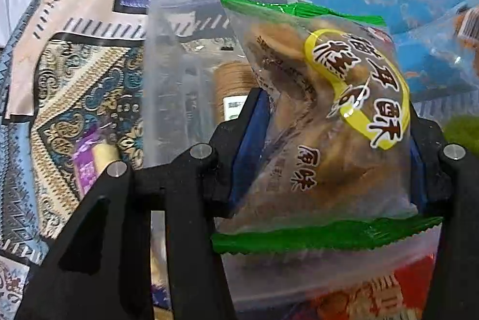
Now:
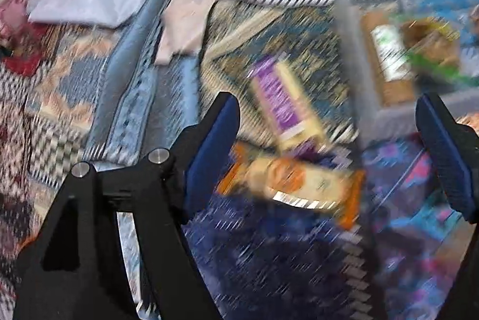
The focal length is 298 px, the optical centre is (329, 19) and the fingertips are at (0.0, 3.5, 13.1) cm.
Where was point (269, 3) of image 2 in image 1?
[108, 40]
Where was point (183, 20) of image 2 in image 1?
[20, 66]
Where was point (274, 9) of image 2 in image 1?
[113, 51]
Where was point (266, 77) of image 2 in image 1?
[82, 168]
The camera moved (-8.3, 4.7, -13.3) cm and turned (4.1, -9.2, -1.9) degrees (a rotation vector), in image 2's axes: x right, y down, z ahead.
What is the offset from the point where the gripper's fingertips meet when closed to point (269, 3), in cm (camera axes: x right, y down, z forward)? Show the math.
Match in image 1: (108, 40)
Lens distortion: too large to triangulate
Estimated depth ≈ 37.0 cm
Right of the camera ≈ -7.6 cm
Down from the camera ≈ -2.0 cm
From the fingertips = (right, down, depth) − fingertips = (-7.6, -2.0, 37.0) − (0.0, 3.5, 13.1) = (-7.6, -5.5, 23.9) cm
If I closed now, would that point be between the fingertips? no
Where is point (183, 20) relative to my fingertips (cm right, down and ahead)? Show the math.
Match in image 1: (20, 66)
Lens distortion: too large to triangulate
Estimated depth ≈ 33.0 cm
Right of the camera ≈ -17.7 cm
Down from the camera ≈ 0.2 cm
From the fingertips = (right, down, depth) − fingertips = (-17.7, 0.2, 33.0) − (0.0, 3.5, 13.1) = (-17.7, -3.3, 19.9) cm
If I closed now, would that point be between the fingertips? no
